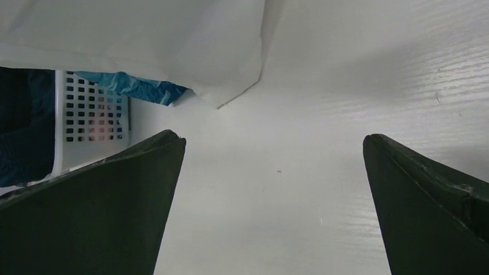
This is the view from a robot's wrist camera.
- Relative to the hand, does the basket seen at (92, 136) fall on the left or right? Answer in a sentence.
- That's left.
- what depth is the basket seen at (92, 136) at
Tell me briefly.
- Roughly 406 millimeters.
